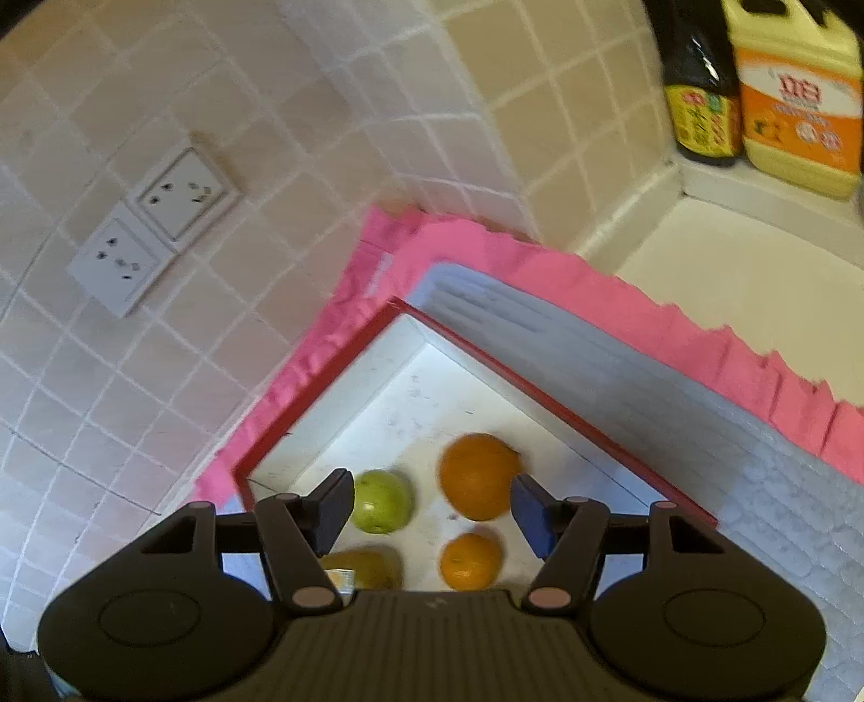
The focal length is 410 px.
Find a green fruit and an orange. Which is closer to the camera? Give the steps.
Green fruit: at (382, 495), depth ≈ 28.7 cm
Orange: at (478, 466), depth ≈ 24.7 cm
Depths: 24.7 < 28.7
Closer: orange
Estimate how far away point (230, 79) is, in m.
0.276
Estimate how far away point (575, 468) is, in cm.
26.8
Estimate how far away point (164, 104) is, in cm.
25.2
